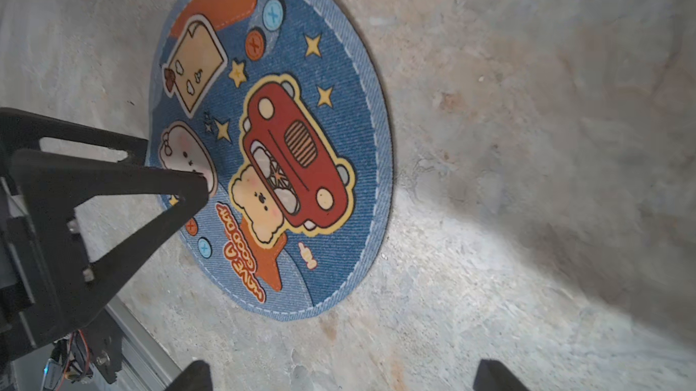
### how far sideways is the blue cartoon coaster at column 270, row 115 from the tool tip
40 mm to the left, more or less.

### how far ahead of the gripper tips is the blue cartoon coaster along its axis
109 mm from the fingertips.

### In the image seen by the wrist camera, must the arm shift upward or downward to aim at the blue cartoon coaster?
Up, toward the blue cartoon coaster.

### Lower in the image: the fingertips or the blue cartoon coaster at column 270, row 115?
In the image, the fingertips appear lower than the blue cartoon coaster at column 270, row 115.

